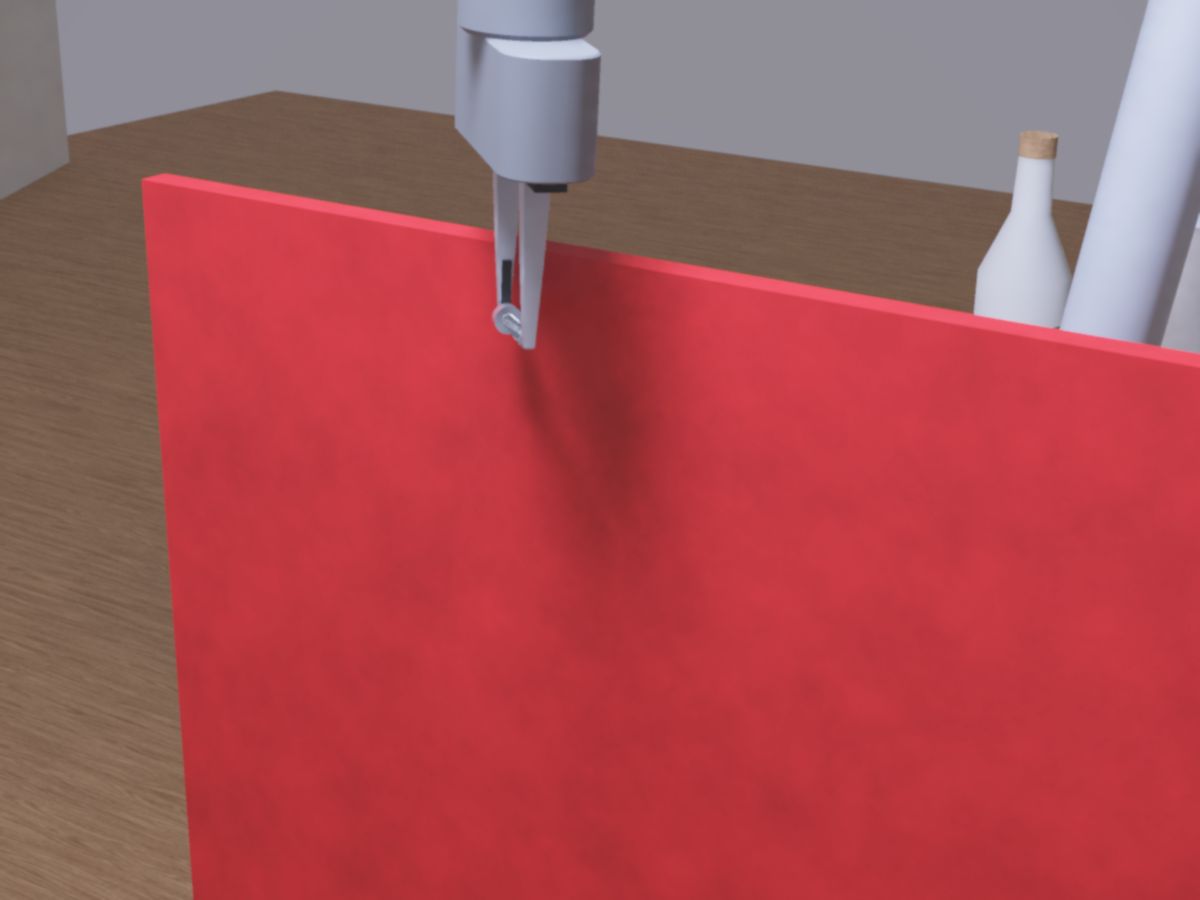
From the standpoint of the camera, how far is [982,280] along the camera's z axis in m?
1.517

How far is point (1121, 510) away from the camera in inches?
33.99

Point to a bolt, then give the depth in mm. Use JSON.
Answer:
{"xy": [508, 320], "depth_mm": 973}

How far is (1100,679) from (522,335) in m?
0.331

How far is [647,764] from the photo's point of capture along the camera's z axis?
1059 mm

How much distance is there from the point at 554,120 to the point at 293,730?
516mm

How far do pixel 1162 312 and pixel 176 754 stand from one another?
194.5cm

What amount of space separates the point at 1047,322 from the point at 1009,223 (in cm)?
8.6

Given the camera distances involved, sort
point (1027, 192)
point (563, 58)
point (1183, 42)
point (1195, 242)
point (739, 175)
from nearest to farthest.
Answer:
point (563, 58) < point (1183, 42) < point (1195, 242) < point (1027, 192) < point (739, 175)

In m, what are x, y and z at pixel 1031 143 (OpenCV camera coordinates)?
(0.343, -0.244, 1.474)

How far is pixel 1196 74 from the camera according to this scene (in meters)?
0.979

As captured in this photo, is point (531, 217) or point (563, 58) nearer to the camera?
point (563, 58)

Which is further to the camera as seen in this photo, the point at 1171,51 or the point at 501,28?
the point at 1171,51

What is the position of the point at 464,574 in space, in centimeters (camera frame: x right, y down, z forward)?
(-8.0, 7.3, 108.9)

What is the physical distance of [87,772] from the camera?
2.613 metres

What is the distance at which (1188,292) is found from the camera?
129.0 centimetres

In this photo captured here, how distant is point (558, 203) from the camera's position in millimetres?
5848

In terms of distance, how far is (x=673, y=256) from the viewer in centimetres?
527.4
